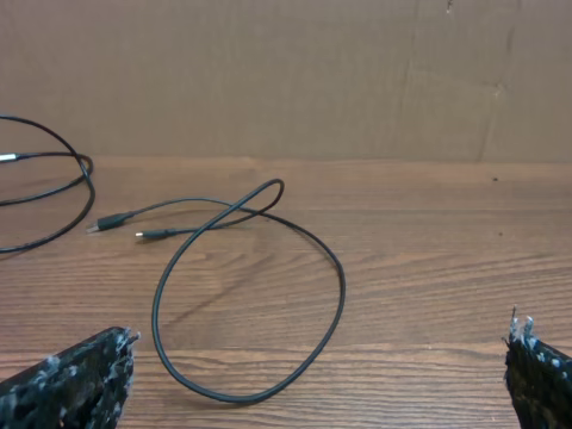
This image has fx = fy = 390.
Question: Which one is farther, camera-wise: the point at column 78, row 175 or the point at column 142, row 385?
Answer: The point at column 78, row 175

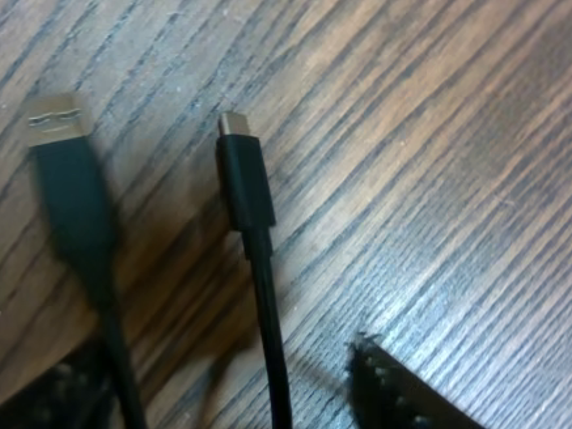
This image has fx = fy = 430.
Question: Which one is farther, camera-wise: the point at column 72, row 317 or the point at column 465, row 297?
Answer: The point at column 465, row 297

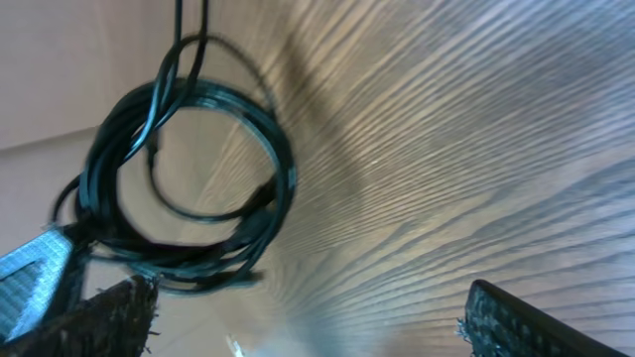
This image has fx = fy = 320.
Question: Which one is farther, camera-wise: the point at column 182, row 204 or the point at column 45, row 304?
Answer: The point at column 182, row 204

